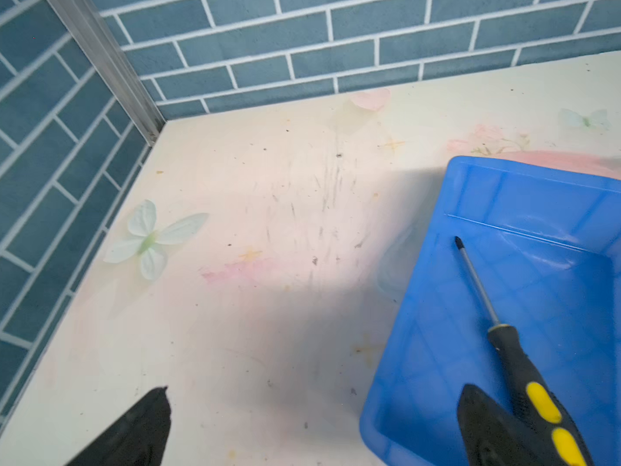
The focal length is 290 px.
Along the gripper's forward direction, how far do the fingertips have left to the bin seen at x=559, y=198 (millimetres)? 128 millimetres
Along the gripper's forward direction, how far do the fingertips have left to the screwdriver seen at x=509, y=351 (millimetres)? 66 millimetres
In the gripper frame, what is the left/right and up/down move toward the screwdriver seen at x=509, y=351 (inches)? right by 4.9 inches, down by 2.4 inches
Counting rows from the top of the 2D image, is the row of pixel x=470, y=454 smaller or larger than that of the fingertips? larger
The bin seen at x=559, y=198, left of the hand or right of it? right
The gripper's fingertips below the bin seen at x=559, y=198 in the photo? yes
